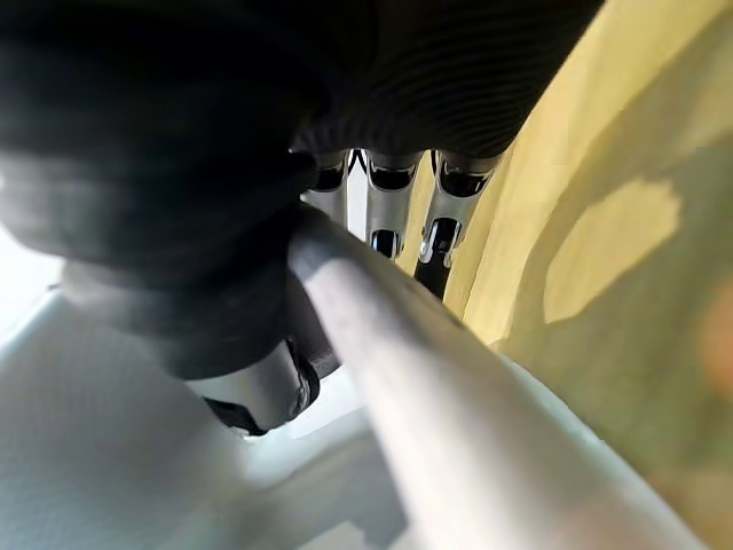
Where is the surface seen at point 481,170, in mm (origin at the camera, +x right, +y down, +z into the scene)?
(36, -35, 101)

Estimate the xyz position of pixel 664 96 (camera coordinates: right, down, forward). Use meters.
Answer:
(0.079, -0.049, 0.087)

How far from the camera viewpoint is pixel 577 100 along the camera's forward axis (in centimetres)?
11.8

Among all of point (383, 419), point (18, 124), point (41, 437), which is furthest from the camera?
point (41, 437)

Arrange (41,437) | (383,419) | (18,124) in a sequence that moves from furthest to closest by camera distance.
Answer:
(41,437)
(383,419)
(18,124)

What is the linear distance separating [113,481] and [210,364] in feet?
0.289

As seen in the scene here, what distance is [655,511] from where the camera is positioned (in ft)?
0.180

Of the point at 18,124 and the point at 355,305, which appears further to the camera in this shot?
the point at 355,305

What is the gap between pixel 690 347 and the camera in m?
0.060

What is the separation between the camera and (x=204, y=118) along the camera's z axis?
40 millimetres

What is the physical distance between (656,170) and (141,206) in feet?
0.389

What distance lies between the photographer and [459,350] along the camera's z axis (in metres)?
0.063

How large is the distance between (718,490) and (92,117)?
137 millimetres

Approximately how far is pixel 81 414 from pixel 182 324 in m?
0.075

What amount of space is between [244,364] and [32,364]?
0.203ft

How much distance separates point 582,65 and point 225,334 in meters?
0.140

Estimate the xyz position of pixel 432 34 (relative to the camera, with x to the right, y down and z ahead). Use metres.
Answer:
(0.009, -0.032, 0.043)

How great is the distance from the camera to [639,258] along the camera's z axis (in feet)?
0.234

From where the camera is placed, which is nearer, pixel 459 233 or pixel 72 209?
pixel 72 209

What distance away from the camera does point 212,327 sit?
0.067 metres

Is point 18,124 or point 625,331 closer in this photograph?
point 18,124

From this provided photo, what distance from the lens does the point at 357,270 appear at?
7.0 centimetres

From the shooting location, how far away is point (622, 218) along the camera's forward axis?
0.335 ft
